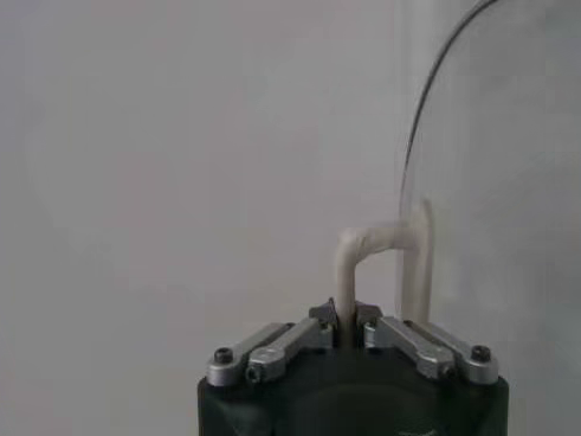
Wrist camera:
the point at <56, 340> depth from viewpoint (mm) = 574
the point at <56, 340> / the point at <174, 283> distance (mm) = 194
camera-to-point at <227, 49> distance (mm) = 505
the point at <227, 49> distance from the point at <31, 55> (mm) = 255
